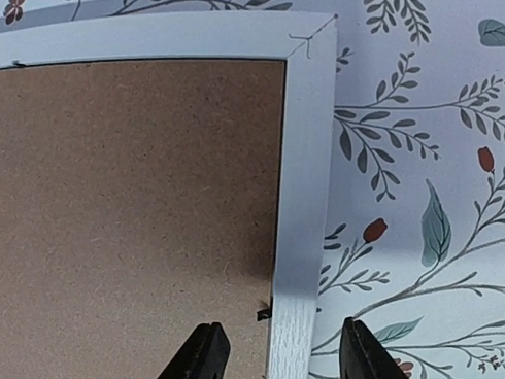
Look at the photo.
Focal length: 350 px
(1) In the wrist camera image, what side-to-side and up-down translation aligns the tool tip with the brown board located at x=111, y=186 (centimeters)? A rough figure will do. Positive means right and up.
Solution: -6, +3
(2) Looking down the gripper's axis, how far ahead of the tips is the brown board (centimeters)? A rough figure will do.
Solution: 4
